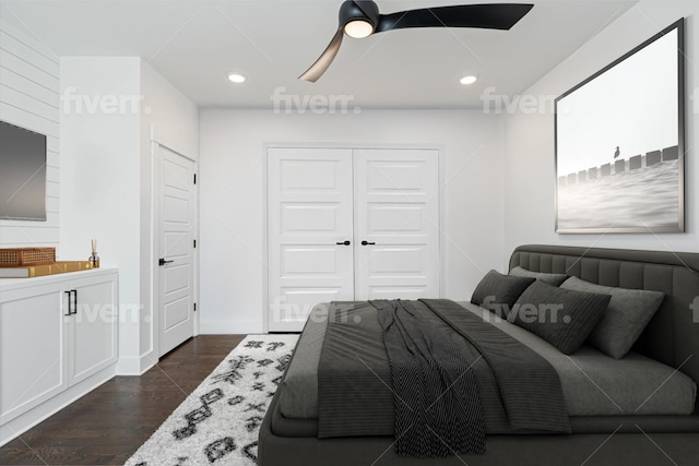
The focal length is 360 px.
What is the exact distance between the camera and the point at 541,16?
235cm

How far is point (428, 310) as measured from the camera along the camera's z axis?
8.73ft

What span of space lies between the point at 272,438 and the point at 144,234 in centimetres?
222

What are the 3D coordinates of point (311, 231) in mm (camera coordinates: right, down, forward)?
(-433, -13, 4090)

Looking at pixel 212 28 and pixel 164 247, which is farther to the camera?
pixel 164 247

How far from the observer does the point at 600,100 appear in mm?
2479

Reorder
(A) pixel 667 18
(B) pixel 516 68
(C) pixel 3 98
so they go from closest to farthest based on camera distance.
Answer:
(A) pixel 667 18 < (C) pixel 3 98 < (B) pixel 516 68

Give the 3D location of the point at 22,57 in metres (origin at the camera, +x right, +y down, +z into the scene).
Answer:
(-2.32, -1.25, 2.53)

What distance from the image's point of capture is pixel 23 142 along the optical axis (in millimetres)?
2510

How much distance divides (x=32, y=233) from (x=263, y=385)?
203 centimetres

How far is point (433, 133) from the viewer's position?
412 centimetres

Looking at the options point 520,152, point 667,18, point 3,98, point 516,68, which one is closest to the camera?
point 667,18

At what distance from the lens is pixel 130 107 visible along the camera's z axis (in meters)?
2.89

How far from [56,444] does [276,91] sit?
3173 mm

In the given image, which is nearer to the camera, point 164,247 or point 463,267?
point 164,247

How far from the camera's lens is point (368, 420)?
147 centimetres

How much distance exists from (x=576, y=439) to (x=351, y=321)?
51.4 inches

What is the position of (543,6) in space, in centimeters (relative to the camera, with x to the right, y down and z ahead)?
(122, -143, 223)

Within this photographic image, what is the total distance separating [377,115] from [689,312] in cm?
325

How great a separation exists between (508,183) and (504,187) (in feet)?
0.38

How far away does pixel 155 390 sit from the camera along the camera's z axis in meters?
2.58

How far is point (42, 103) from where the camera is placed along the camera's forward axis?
270 centimetres

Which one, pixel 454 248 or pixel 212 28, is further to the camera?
pixel 454 248
